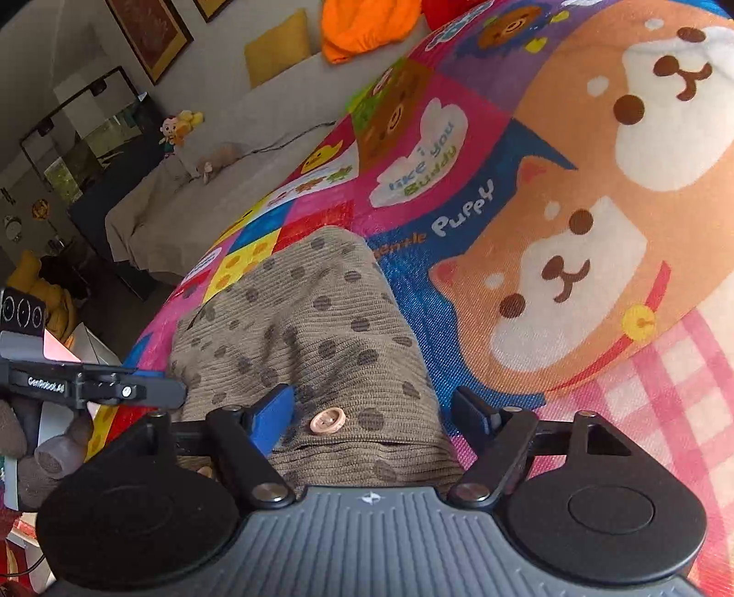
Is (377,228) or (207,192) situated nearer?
(377,228)

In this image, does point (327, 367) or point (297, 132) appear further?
point (297, 132)

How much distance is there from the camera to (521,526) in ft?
0.15

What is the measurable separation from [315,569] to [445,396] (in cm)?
14.1

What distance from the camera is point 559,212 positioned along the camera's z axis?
180 millimetres

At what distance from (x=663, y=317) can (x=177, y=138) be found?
7.730 feet

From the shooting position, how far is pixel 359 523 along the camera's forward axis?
4.9 cm

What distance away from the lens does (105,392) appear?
0.467 ft

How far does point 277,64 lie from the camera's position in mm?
1113

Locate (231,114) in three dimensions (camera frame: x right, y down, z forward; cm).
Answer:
(-67.5, -94.4, 134.1)

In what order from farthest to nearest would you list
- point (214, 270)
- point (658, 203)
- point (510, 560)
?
point (214, 270)
point (658, 203)
point (510, 560)

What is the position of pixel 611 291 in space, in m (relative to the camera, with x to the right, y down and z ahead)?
(0.118, -0.011, 0.140)

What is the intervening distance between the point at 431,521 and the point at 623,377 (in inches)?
4.86

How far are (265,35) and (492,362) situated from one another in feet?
5.26

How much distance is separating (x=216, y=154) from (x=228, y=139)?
0.537 feet

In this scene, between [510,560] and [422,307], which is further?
[422,307]

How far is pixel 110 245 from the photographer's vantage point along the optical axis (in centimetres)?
163.0

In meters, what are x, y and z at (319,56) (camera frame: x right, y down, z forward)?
(-0.178, -0.855, 0.907)

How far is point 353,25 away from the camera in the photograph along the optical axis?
0.76 meters

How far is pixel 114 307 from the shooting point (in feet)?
7.22

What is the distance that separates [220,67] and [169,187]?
805mm

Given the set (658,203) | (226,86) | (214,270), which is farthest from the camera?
(226,86)

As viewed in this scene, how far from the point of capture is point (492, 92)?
24.7cm
